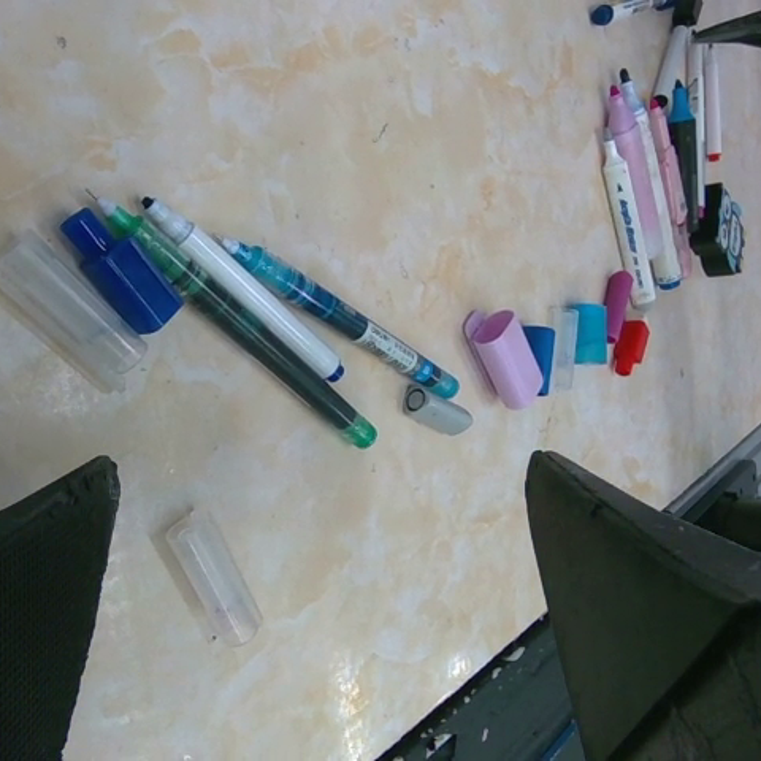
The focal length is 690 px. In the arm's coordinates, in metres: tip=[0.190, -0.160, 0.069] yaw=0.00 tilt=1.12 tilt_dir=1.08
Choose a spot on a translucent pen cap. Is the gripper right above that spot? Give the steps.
Translucent pen cap: pixel (80, 325)
Going straight down, the gripper lands at: (176, 455)
Offset right in the image ≈ -0.033 m
Offset up in the image ≈ 0.033 m
Image right, in the arm's axes = (cos(yaw), sin(yaw)) = (cos(0.00), sin(0.00)) = (1.000, 0.000)
Image up, in the arm's axes = (-sin(yaw), cos(yaw)) = (0.000, 1.000)
Move = offset right × image right + offset up × image up = -0.033 × (1.000, 0.000) + 0.033 × (0.000, 1.000) = (-0.033, 0.033) m
Goal = tip + move = (0.190, -0.160) + (-0.033, 0.033) = (0.157, -0.127) m
Distance to move = √((-0.033)² + 0.033²) = 0.047 m
Lined up (within 0.02 m)? 0.047 ≥ 0.02, so no
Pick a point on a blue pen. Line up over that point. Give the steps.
Blue pen: pixel (275, 273)
Going straight down, the gripper lands at: (176, 455)
Offset right in the image ≈ 0.027 m
Offset up in the image ≈ 0.054 m
Image right, in the arm's axes = (cos(yaw), sin(yaw)) = (cos(0.00), sin(0.00)) = (1.000, 0.000)
Image up, in the arm's axes = (-sin(yaw), cos(yaw)) = (0.000, 1.000)
Move = offset right × image right + offset up × image up = 0.027 × (1.000, 0.000) + 0.054 × (0.000, 1.000) = (0.027, 0.054) m
Goal = tip + move = (0.190, -0.160) + (0.027, 0.054) = (0.217, -0.106) m
Distance to move = √(0.027² + 0.054²) = 0.060 m
Lined up before the move (within 0.02 m)? 0.060 ≥ 0.02, so no
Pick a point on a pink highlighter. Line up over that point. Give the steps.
Pink highlighter: pixel (620, 114)
Going straight down, the gripper lands at: (176, 455)
Offset right in the image ≈ 0.273 m
Offset up in the image ≈ 0.180 m
Image right, in the arm's axes = (cos(yaw), sin(yaw)) = (cos(0.00), sin(0.00)) = (1.000, 0.000)
Image up, in the arm's axes = (-sin(yaw), cos(yaw)) = (0.000, 1.000)
Move = offset right × image right + offset up × image up = 0.273 × (1.000, 0.000) + 0.180 × (0.000, 1.000) = (0.273, 0.180) m
Goal = tip + move = (0.190, -0.160) + (0.273, 0.180) = (0.463, 0.020) m
Distance to move = √(0.273² + 0.180²) = 0.327 m
Lined up before the move (within 0.02 m)? 0.327 ≥ 0.02, so no
